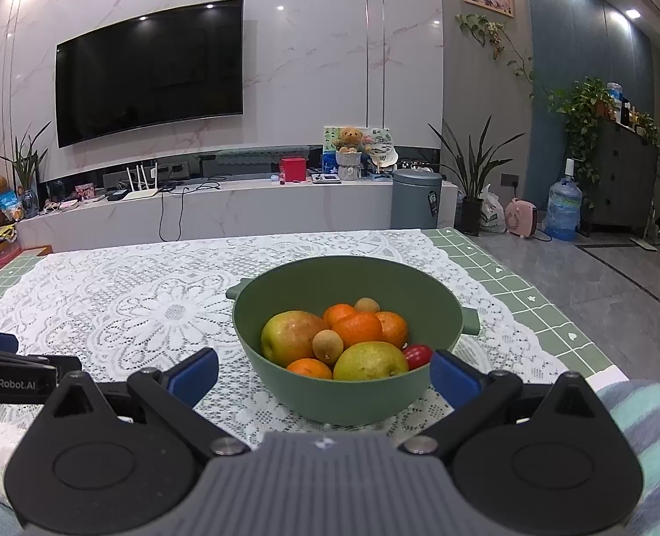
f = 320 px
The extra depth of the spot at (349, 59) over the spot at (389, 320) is 1303 millimeters.
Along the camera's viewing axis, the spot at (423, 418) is 253 millimeters out.
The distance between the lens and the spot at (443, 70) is 1717 millimeters.
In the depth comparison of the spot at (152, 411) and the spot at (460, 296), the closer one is the spot at (152, 411).
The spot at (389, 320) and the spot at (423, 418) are 106 millimeters apart.
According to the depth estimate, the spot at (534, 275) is 1451 millimeters from the camera.
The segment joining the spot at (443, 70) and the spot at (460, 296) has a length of 1888 millimeters.
